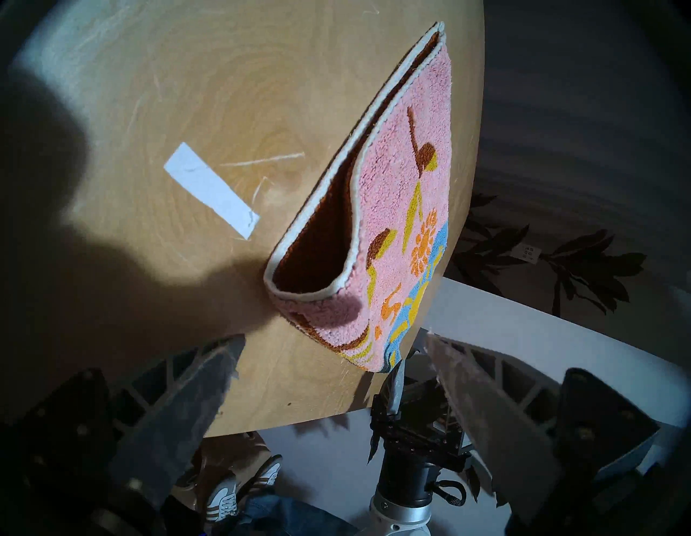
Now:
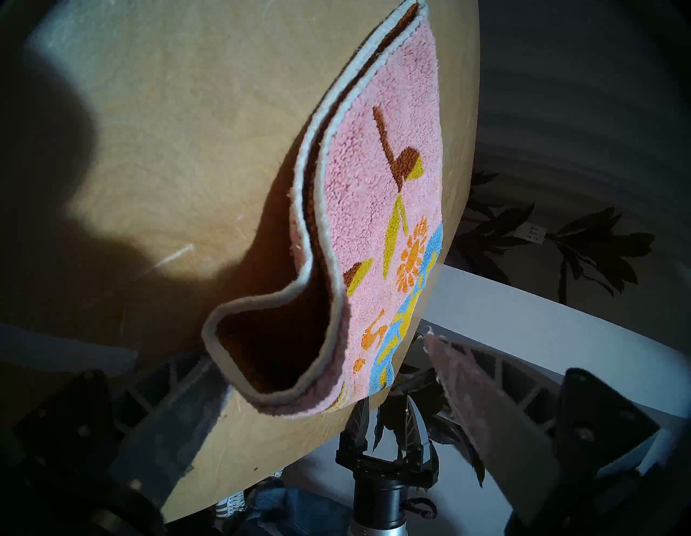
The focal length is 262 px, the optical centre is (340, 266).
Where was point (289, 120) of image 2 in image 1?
[360, 101]
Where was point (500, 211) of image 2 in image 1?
[496, 232]
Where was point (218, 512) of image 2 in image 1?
[209, 515]
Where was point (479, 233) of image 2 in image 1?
[477, 252]
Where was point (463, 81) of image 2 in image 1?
[467, 102]
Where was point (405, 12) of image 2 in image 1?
[430, 38]
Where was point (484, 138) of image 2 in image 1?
[483, 164]
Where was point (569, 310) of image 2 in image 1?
[564, 322]
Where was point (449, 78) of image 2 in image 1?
[457, 98]
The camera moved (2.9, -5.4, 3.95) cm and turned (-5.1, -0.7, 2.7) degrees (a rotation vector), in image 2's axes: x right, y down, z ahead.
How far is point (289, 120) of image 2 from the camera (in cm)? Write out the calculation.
Match in image 1: (360, 101)
Lens distortion: too large to triangulate
Estimated depth ≈ 10.0 cm
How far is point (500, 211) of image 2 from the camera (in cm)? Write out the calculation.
Match in image 1: (496, 232)
Lens distortion: too large to triangulate
Estimated depth ≈ 113.8 cm
